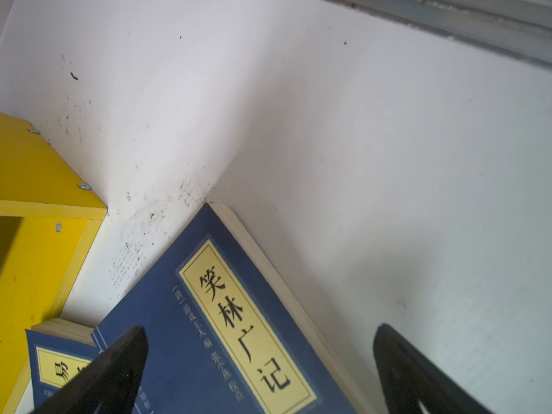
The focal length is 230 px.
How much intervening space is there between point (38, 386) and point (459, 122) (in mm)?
368

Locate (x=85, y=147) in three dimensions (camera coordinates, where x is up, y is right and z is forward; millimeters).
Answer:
(57, -196, 225)

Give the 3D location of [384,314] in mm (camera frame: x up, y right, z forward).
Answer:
(-53, 57, 128)

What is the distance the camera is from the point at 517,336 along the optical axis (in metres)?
0.109

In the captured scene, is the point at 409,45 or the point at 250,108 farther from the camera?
the point at 250,108

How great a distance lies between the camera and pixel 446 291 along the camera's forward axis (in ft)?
0.390

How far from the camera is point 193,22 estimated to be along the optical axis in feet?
0.619

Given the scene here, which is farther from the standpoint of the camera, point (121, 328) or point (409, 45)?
point (121, 328)

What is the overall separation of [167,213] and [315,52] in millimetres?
153

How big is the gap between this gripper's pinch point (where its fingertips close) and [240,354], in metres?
0.048

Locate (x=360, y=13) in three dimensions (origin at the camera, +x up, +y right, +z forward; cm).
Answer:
(11.0, 5.0, 14.3)

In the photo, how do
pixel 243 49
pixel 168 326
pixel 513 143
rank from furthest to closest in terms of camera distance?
1. pixel 243 49
2. pixel 168 326
3. pixel 513 143

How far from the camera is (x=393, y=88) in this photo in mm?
134

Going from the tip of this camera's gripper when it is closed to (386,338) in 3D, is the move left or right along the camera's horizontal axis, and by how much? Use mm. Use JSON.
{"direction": "right", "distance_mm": 49}

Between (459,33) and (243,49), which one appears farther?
(243,49)

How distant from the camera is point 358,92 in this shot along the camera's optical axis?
0.458ft

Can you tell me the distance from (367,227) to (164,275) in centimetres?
12.8

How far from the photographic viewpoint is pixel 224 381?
13.3cm

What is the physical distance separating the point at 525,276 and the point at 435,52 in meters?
0.110

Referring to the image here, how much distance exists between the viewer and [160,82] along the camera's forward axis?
7.69 inches

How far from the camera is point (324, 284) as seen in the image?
0.462 feet

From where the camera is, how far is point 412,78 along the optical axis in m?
0.131

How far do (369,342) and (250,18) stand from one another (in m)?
0.215

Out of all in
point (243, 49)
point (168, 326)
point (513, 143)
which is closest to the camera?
point (513, 143)

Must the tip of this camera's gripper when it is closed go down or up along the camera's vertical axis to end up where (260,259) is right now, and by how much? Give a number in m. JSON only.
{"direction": "up", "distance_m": 0.019}

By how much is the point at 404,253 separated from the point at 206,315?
11.6cm

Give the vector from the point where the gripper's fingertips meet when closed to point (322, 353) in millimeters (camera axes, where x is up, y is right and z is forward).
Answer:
(-21, 31, 27)
